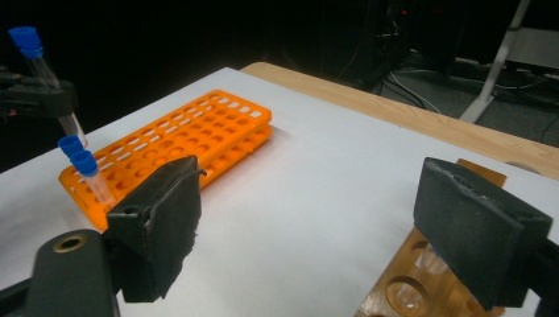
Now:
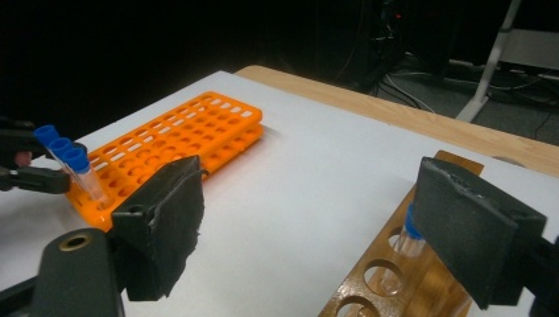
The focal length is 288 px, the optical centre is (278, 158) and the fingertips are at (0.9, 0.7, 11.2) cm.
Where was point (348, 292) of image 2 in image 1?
[371, 311]
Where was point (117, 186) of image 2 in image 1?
[125, 188]
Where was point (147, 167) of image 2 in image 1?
[154, 168]
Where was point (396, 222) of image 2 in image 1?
[417, 236]
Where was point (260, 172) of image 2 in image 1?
[269, 174]
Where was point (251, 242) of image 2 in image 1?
[260, 247]
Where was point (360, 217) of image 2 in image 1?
[373, 224]
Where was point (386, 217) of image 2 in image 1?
[403, 226]
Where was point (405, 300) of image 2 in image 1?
out of view
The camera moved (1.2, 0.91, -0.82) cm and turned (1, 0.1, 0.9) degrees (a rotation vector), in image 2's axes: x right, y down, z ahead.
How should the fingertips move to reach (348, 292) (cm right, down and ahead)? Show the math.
In image 1: (371, 311)
Lens distortion: small
With the camera's turn undone = (371, 311) rotated by (-1, -0.1, -0.9) degrees = (374, 316)
Parallax in x = 374 - 348 = 26 px
Pixels from centre = 374 - 278 = 96 px
Depth = (focal length × move right - pixels from centre × move ahead) / parallax = (288 × 1.2 - 96 × (-0.82)) / 26 = (345.6 - (-78.72)) / 26 = 424.32 / 26 = 16.3 cm
Right of the camera = (x - centre x) × depth / focal length = (348 - 278) × 16.3 / 288 = 4.0 cm
Down from the camera = (y - centre y) × depth / focal length = (292 - 158) × 16.3 / 288 = 7.6 cm
Offset = (right, down, depth) - fingertips = (4.0, 7.6, 16.3) - (0.9, 0.7, 11.2) = (3.1, 6.9, 5.1) cm
Would closing now pinch that exact spot? no
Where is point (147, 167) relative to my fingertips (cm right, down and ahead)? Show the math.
In image 1: (154, 168)
Lens distortion: small
With the camera's turn undone = (154, 168) rotated by (-1, -0.1, -0.9) degrees = (154, 175)
Parallax in y = 175 - 167 = 8 px, too small to triangulate
Estimated depth ≈ 32.7 cm
Right of the camera ≈ -15.1 cm
Down from the camera ≈ 1.0 cm
Offset = (right, down, depth) - fingertips = (-15.1, 1.0, 32.7) - (0.9, 0.7, 11.2) = (-16.0, 0.3, 21.5) cm
Would closing now pinch that exact spot? no
